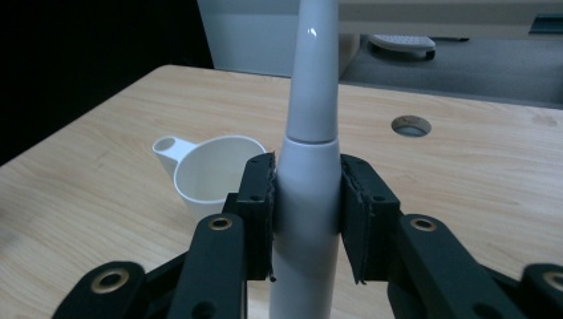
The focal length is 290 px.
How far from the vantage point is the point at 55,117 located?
1.020m

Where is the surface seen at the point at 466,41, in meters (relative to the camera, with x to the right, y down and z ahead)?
(1.128, -0.712, 1.739)

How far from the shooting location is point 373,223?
0.073 m

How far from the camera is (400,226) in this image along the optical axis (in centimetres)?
6.9

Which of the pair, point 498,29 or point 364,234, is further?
point 498,29

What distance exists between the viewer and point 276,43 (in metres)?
1.477

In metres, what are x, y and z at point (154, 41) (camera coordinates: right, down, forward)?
(-0.576, -0.535, 1.310)

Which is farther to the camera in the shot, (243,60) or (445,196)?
(243,60)

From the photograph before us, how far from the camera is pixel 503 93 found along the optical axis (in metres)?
1.313

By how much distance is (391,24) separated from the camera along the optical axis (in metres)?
1.196

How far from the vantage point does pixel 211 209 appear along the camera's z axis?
20.5 centimetres

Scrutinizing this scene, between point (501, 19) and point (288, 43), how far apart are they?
867 mm

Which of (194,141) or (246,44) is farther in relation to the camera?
(246,44)

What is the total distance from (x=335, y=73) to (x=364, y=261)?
0.172ft

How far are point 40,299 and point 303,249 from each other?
1.026 feet

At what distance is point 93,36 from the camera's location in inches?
42.47

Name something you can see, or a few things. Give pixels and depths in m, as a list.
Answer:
- cup (214, 174): 0.269 m

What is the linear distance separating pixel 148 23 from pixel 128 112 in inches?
37.45
